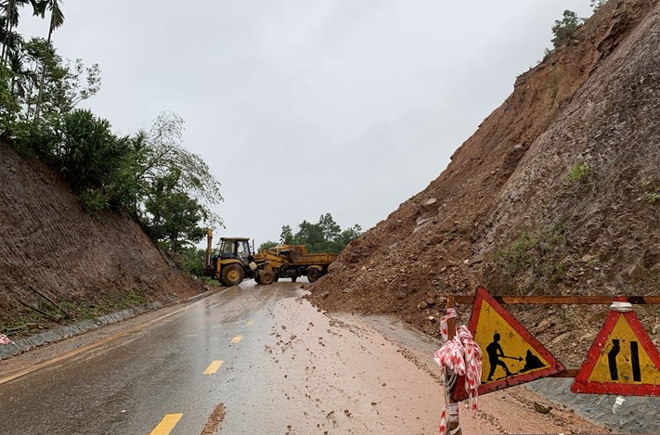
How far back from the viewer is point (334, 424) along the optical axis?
3.91m

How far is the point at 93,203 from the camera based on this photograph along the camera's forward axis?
16339mm

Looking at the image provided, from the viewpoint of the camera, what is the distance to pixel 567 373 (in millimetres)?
2607

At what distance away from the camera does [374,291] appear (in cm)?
1307

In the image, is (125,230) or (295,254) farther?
(295,254)

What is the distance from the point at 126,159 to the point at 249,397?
51.3 ft

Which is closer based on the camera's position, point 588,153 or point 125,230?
point 588,153

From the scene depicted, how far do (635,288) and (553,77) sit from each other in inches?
526

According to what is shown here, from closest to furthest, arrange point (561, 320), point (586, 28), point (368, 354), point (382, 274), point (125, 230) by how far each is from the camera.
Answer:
point (561, 320) → point (368, 354) → point (382, 274) → point (586, 28) → point (125, 230)

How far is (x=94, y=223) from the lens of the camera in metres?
17.0

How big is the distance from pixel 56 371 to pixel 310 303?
388 inches

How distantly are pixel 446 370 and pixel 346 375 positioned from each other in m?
3.33

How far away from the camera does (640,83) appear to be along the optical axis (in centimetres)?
804

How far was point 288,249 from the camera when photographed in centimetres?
2940

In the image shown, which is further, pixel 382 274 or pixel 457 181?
pixel 457 181

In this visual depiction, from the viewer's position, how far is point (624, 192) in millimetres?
6569

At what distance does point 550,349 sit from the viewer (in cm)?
550

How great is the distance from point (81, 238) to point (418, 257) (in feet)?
40.1

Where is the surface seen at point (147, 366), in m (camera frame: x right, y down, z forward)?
(-2.71, 2.21, 6.07)

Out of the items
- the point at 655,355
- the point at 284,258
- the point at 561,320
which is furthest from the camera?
the point at 284,258

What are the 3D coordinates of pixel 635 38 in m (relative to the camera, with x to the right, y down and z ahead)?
(7.28, -4.27, 9.63)

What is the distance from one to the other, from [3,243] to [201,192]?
16.3m

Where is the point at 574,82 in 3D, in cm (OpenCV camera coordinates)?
(907, -503, 1503)
